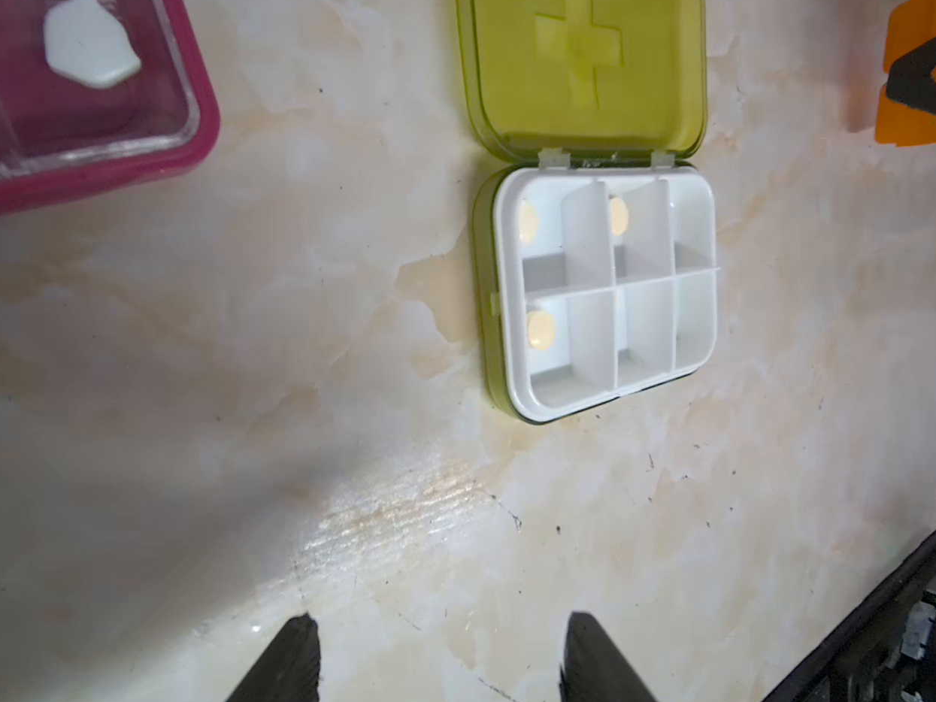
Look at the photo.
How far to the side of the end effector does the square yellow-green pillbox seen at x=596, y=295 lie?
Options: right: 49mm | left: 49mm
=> right: 49mm
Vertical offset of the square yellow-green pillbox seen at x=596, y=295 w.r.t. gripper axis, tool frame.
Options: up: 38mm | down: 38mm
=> up: 38mm
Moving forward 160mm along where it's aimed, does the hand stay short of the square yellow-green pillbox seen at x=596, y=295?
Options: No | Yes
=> No
